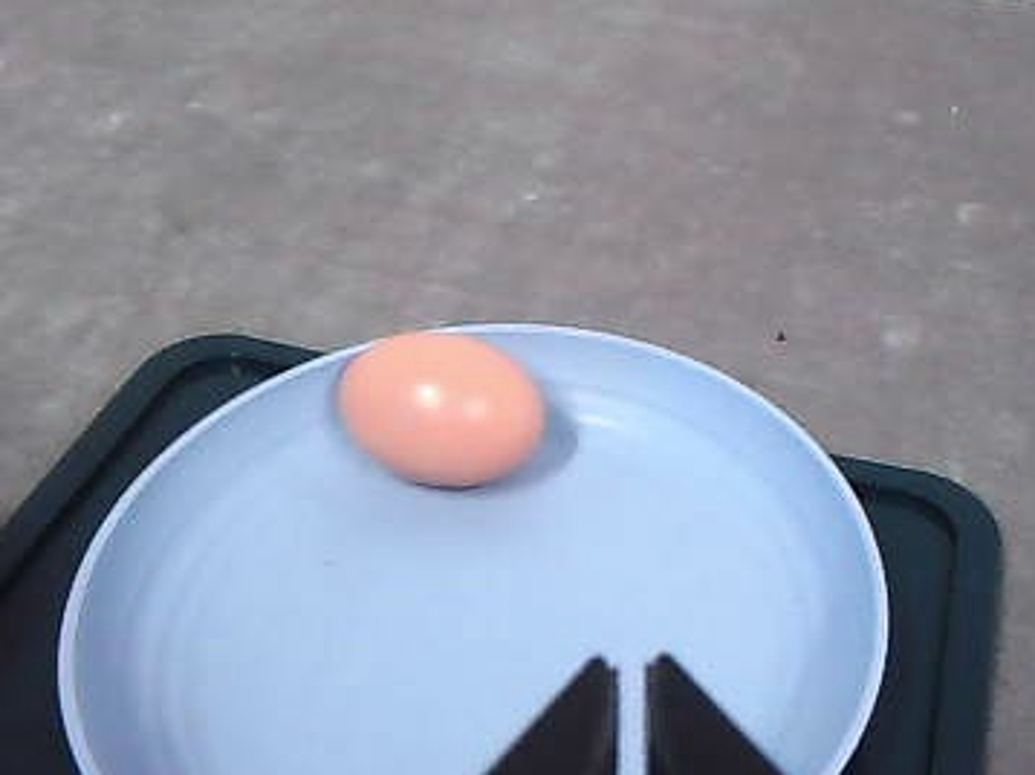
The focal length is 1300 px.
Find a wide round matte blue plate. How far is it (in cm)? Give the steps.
Pixel: (307, 643)
Edge pixels: (61, 642), (884, 620)
Size in the image = sqrt((884 - 61)^2 + (642 - 620)^2) = 823 px
Physical size: about 19.3 cm
Depth = focal length * physical size / size in the image = 1300 * 19.3 / 823 = 30.5 cm
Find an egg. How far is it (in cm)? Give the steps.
Pixel: (437, 406)
Edge pixels: (339, 410), (544, 410)
Size in the image = 544 - 339 = 205 px
Physical size: about 5.6 cm
Depth = focal length * physical size / size in the image = 1300 * 5.6 / 205 = 35.5 cm
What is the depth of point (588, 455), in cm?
38.4
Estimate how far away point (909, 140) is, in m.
0.540
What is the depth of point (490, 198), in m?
0.502
